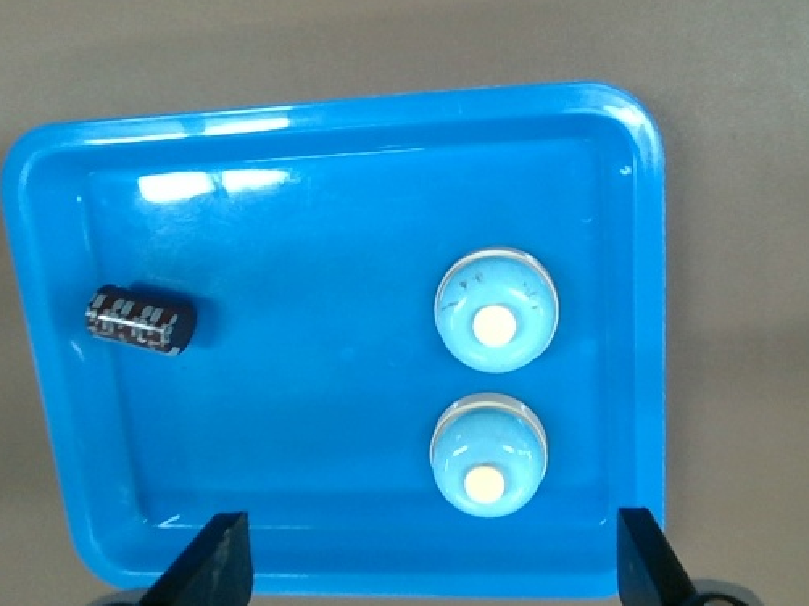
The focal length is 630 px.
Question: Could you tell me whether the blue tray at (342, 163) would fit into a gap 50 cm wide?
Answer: Yes

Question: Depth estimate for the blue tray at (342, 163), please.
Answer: Approximately 32.6 cm

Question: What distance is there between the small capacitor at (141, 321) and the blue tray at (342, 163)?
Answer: Approximately 13.4 cm

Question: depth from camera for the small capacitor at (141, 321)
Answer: Approximately 32.4 cm

